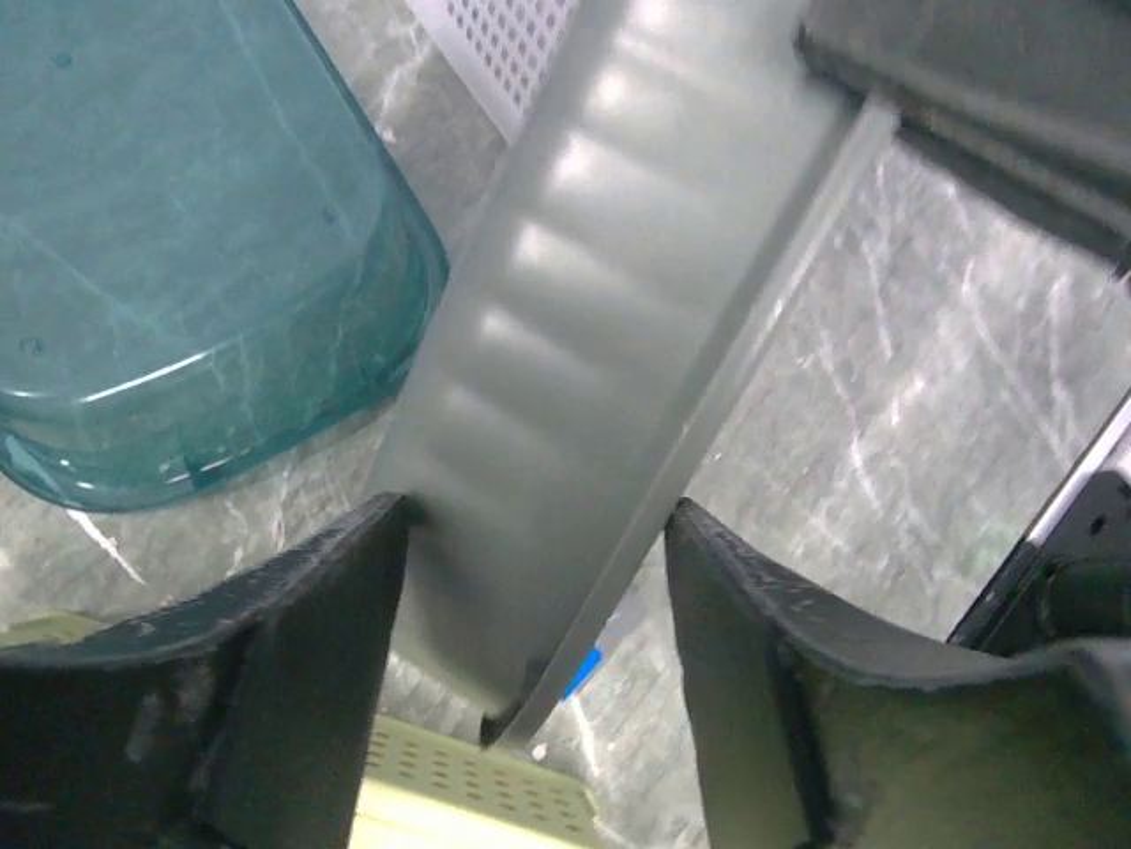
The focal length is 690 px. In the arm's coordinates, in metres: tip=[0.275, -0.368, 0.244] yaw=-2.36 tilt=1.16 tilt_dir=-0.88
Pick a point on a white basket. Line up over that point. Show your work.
White basket: pixel (500, 43)
Going straight down, the gripper lands at: (569, 516)
Error right in the image: about -0.006 m
Error up in the image: about 0.310 m
Image right, in the arm's axes = (cos(yaw), sin(yaw)) = (cos(-2.36), sin(-2.36)) = (-0.710, -0.704)
Image up, in the arm's axes = (-sin(yaw), cos(yaw)) = (0.704, -0.710)
Move = error right * image right + error up * image up = -0.006 * (-0.710, -0.704) + 0.310 * (0.704, -0.710) = (0.222, -0.216) m
New position = tip + move = (0.275, -0.368) + (0.222, -0.216) = (0.497, -0.584) m
Length of the move = sqrt(0.222^2 + (-0.216)^2) = 0.310 m
Lined up before moving (within 0.02 m)? 0.310 >= 0.02, so no
